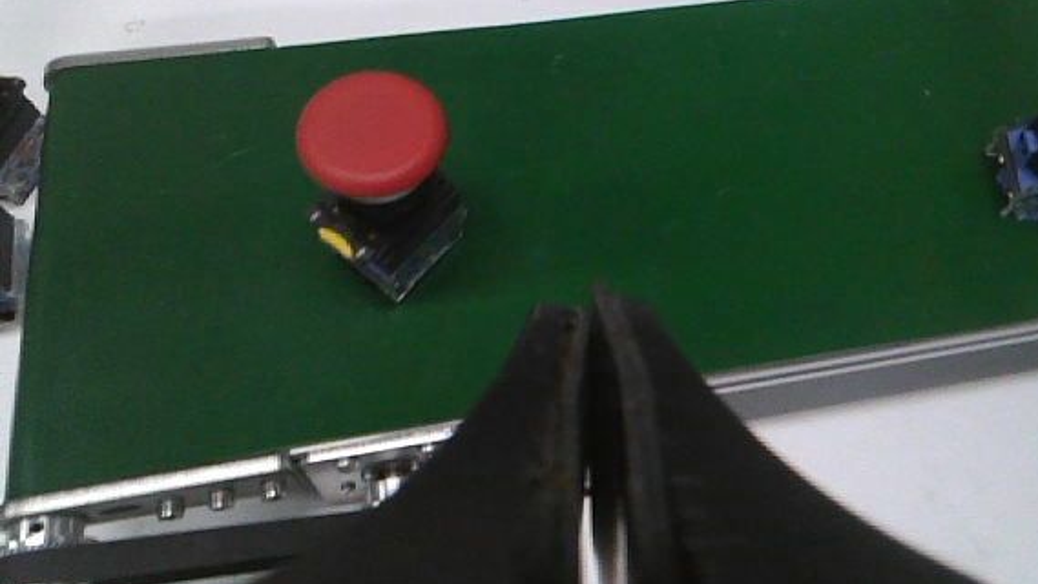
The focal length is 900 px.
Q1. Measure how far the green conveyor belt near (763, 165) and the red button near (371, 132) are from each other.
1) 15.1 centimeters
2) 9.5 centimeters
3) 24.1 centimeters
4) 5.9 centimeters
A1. 1) 15.1 centimeters

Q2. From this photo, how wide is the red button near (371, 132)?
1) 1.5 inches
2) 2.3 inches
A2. 1) 1.5 inches

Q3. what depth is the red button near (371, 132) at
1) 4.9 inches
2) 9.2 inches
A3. 2) 9.2 inches

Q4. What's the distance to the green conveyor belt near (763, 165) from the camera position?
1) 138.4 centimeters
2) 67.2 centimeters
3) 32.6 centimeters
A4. 3) 32.6 centimeters

